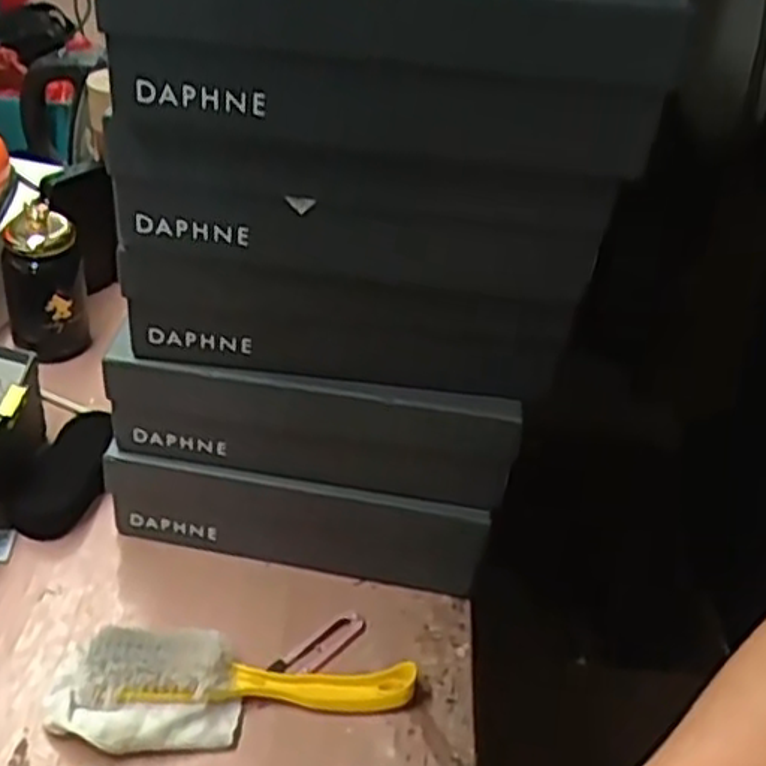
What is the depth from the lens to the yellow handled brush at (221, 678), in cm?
64.7
